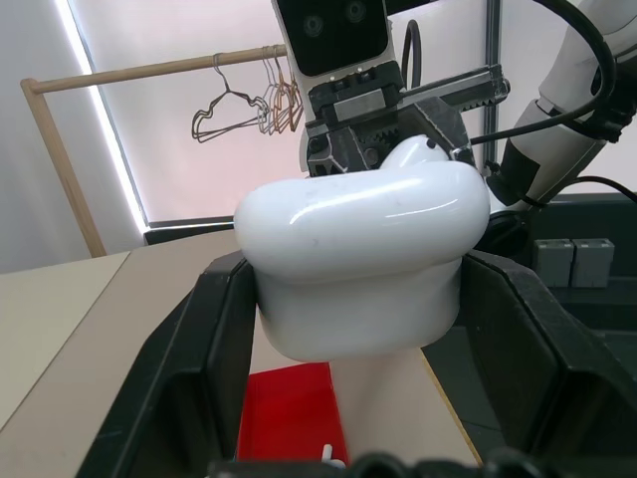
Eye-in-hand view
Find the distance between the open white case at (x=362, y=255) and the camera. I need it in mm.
80 millimeters
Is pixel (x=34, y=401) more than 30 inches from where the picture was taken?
no
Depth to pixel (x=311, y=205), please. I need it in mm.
79 millimeters
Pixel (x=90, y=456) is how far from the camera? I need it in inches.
2.2 inches
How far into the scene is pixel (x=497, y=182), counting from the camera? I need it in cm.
34.6 centimeters
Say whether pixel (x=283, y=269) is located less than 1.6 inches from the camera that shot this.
no
